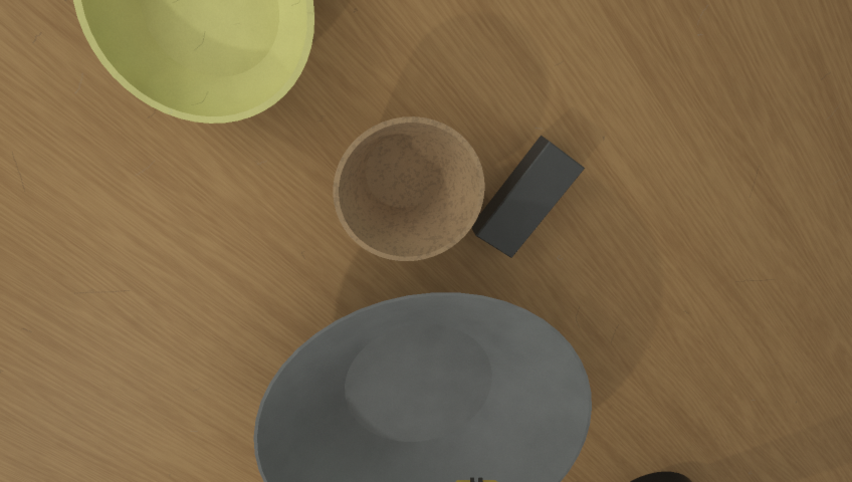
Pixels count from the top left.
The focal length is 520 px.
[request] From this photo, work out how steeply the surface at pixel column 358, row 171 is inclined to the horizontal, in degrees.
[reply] 66
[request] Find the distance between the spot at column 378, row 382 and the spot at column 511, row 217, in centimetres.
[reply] 15.3
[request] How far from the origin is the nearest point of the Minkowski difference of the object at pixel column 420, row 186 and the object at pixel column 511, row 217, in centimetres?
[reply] 2.4
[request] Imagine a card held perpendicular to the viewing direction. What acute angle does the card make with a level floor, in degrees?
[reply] 26
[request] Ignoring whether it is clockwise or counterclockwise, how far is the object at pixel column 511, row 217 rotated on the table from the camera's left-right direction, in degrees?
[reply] 54
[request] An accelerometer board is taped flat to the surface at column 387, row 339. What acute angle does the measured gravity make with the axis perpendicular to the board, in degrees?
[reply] 1
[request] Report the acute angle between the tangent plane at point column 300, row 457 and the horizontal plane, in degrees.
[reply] 44
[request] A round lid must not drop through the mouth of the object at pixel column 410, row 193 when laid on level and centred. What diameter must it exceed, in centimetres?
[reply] 7.5
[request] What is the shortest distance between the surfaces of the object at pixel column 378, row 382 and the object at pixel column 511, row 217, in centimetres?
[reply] 3.6
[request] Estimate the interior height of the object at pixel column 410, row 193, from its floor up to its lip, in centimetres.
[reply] 3.7
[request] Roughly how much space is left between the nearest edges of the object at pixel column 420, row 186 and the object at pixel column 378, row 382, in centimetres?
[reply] 1.9
